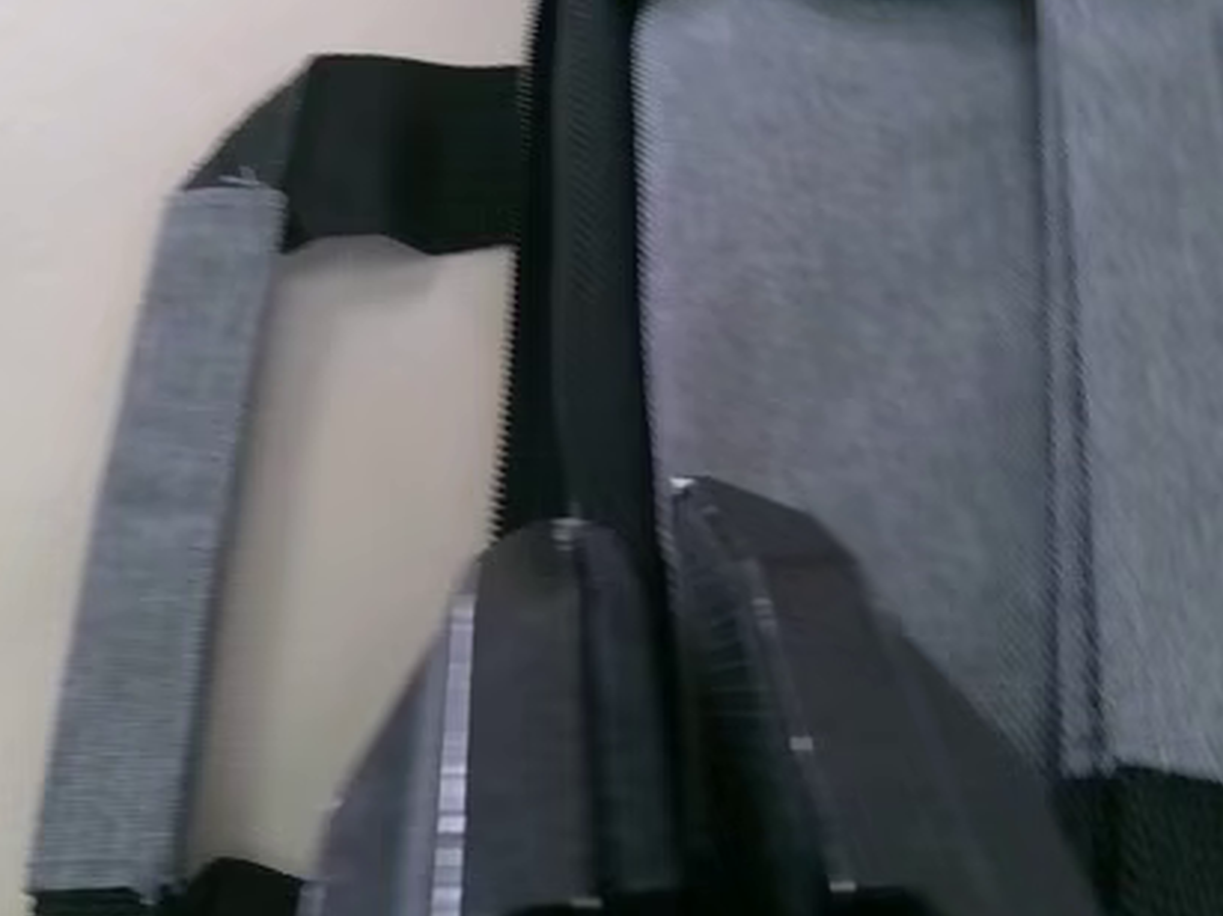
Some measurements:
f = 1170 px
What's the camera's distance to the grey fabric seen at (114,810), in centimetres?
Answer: 10.5 cm.
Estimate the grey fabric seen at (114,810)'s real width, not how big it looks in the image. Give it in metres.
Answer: 0.013 m.
